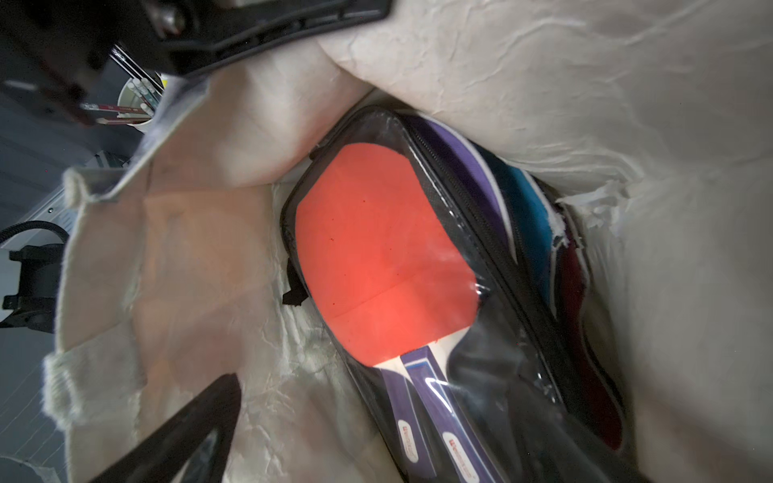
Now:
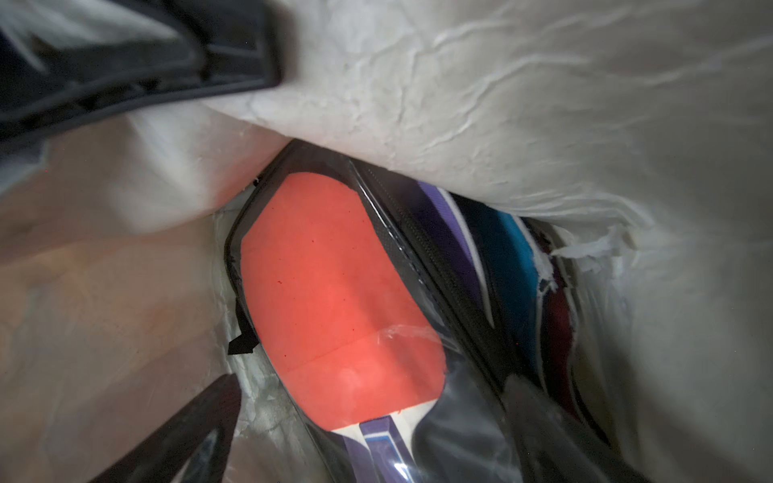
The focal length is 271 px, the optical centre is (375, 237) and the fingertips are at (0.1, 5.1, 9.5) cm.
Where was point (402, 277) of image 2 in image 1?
[443, 224]
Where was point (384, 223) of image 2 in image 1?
[430, 178]
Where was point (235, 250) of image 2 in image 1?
[290, 215]
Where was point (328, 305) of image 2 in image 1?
[375, 255]
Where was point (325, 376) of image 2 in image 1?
[369, 319]
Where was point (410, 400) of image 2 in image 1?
[447, 330]
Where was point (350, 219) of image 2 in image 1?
[398, 180]
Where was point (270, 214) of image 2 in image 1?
[325, 181]
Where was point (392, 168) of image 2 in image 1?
[438, 109]
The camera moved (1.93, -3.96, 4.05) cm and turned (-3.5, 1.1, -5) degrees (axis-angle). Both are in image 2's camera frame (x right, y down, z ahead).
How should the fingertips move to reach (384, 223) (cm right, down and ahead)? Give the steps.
In image 1: (430, 178)
Lens distortion: small, but non-square pixels can throw off triangulation
Estimated depth ≈ 13.1 cm
Right of the camera = (x − centre x) × depth ÷ focal length = (384 − 375) × 13.1 ÷ 271 = 0.4 cm
Down from the camera = (y − centre y) × depth ÷ focal length = (223 − 237) × 13.1 ÷ 271 = -0.7 cm
From the fingertips = (right, down, depth) − fingertips = (0.4, -0.7, 13.1) − (0.1, 5.1, 9.5) = (0.3, -5.8, 3.6) cm
If I closed now, would that point be between the fingertips? no
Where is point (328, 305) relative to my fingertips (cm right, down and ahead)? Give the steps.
In image 1: (375, 255)
Lens distortion: small
Corrected for the turn = (375, 255) rotated by (3.5, -1.1, 5) degrees = (369, 238)
Disparity in y = 238 − 305 = -67 px
Pixels from centre = 238 − 237 = 1 px
Depth = (focal length × move down − pixels from centre × move ahead) ÷ disparity = (271 × (-3.96) − 1 × 4.05) ÷ (-67) = (-1073.16 − 4.05) ÷ (-67) = -1077.21 ÷ (-67) = 16.1 cm
Right of the camera ≈ -2.8 cm
Down from the camera ≈ 3.7 cm
From the fingertips = (right, down, depth) − fingertips = (-2.8, 3.7, 16.1) − (0.1, 5.1, 9.5) = (-2.9, -1.4, 6.6) cm
If I closed now, would that point be between the fingertips? no
